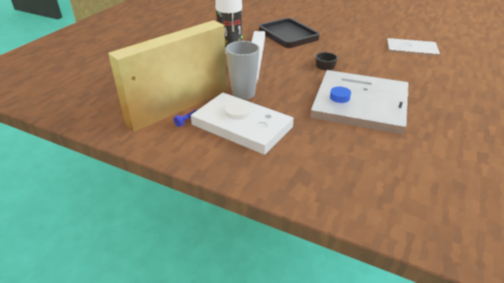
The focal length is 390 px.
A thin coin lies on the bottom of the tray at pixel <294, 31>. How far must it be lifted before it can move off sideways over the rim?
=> around 10mm
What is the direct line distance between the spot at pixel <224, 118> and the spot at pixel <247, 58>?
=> around 116mm
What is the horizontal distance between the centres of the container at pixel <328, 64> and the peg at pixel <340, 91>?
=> around 160mm
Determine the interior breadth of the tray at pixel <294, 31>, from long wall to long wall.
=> around 93mm
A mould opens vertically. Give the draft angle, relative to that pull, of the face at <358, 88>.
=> around 88°
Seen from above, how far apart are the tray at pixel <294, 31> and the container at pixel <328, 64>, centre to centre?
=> around 185mm
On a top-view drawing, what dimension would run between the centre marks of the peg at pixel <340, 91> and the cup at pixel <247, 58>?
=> around 183mm
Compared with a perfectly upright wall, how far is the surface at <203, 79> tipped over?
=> around 0°
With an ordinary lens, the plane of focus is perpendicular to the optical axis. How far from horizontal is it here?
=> around 52°
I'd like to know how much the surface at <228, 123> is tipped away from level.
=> around 0°
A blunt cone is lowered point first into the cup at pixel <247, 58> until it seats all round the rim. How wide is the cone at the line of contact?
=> around 56mm
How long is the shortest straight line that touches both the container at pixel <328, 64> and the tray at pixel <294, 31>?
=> around 91mm
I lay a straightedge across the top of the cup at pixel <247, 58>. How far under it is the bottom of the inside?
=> around 88mm
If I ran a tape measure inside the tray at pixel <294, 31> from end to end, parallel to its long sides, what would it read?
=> around 122mm
